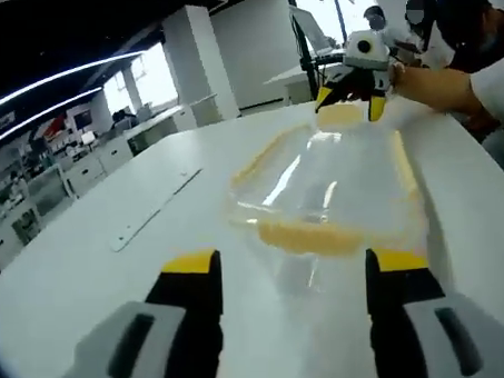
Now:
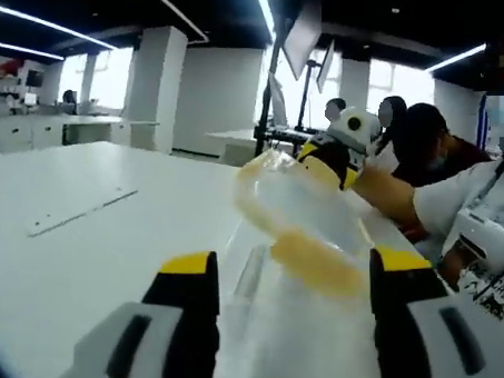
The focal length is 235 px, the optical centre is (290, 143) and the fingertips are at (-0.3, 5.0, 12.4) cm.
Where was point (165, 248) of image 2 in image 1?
[228, 218]
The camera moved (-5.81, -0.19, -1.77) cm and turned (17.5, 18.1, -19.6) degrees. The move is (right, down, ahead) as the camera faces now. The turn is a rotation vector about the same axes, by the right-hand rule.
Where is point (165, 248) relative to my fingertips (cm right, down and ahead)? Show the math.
In image 1: (228, 218)
Lens distortion: too large to triangulate
Estimated depth ≈ 26.2 cm
Right of the camera ≈ -16.9 cm
Down from the camera ≈ 14.2 cm
From the fingertips = (right, down, depth) − fingertips = (-16.9, 14.2, 26.2) − (-0.3, 5.0, 12.4) = (-16.6, 9.2, 13.8) cm
Between the fingers? no
